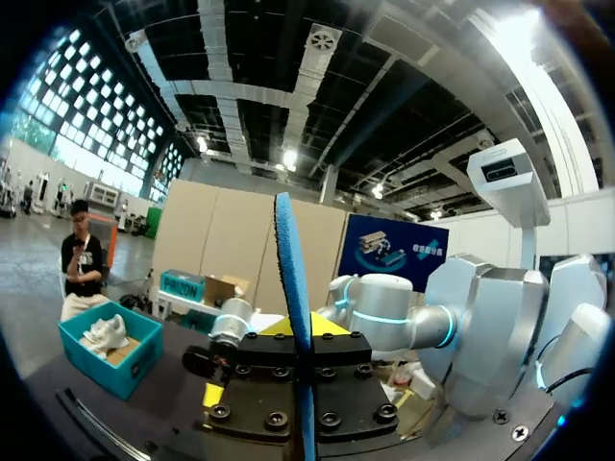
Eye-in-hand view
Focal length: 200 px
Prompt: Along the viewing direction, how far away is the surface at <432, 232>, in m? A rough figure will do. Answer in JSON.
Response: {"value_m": 1.7}

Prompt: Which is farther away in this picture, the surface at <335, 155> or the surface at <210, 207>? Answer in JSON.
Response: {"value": "surface at <335, 155>"}

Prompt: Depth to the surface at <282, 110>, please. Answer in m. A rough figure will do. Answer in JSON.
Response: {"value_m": 5.2}

